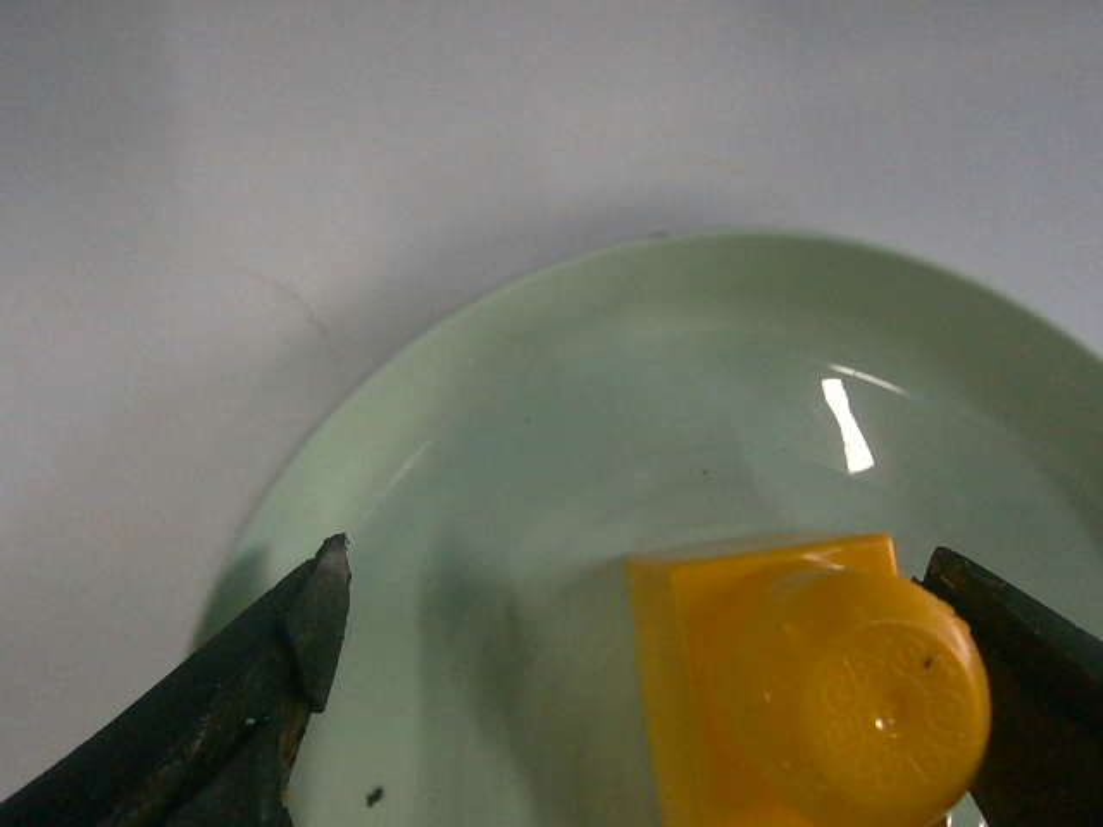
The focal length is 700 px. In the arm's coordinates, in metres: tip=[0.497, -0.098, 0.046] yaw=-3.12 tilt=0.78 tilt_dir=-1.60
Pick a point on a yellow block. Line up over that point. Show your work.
Yellow block: pixel (810, 690)
Going straight down, the gripper lands at: (620, 586)
Offset right in the image ≈ 0.012 m
Offset up in the image ≈ -0.010 m
Image right, in the arm's axes = (cos(yaw), sin(yaw)) = (cos(-3.12), sin(-3.12)) = (-1.000, -0.022)
Image up, in the arm's axes = (-sin(yaw), cos(yaw)) = (0.022, -1.000)
Move = offset right · image right + offset up · image up = 0.012 · (-1.000, -0.022) + (-0.010) · (0.022, -1.000) = (-0.012, 0.010) m
New position = tip + move = (0.497, -0.098) + (-0.012, 0.010) = (0.485, -0.088) m
Length of the move = √((-0.012)² + 0.010²) = 0.016 m
Lined up to begin with (within 0.02 m)? 0.016 < 0.02, so yes
